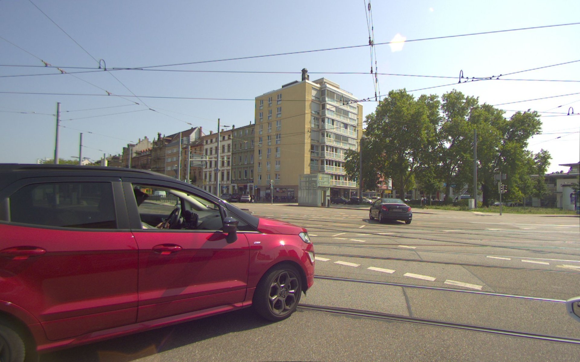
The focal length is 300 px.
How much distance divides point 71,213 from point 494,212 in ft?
123

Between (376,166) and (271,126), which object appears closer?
(376,166)

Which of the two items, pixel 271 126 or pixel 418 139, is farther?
pixel 271 126

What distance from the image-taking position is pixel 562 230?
529 inches

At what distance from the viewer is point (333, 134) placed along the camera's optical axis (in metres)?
61.4

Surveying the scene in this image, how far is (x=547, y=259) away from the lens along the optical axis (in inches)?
278

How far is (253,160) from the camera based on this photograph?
6737cm

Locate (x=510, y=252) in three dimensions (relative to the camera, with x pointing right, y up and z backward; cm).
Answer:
(572, -173, -778)

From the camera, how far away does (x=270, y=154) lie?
208ft

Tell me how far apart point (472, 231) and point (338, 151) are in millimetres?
51197

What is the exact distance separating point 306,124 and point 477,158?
96.9 ft

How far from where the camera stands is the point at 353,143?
66.7 meters

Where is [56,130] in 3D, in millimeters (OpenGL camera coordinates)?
(-17651, 3798, -22282)

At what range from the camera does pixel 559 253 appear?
771 centimetres

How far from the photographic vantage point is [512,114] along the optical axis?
180ft

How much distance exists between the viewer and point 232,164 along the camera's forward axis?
241ft

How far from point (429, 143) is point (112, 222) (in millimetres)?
51621

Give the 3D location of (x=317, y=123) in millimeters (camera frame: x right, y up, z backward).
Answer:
(5025, 11586, -60057)

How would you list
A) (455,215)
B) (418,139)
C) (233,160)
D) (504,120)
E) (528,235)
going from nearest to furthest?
(528,235) < (455,215) < (418,139) < (504,120) < (233,160)

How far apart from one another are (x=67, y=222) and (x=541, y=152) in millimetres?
66624

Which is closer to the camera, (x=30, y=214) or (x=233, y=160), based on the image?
(x=30, y=214)

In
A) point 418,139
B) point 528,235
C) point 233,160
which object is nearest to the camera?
point 528,235

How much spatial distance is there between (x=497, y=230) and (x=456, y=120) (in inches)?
1606
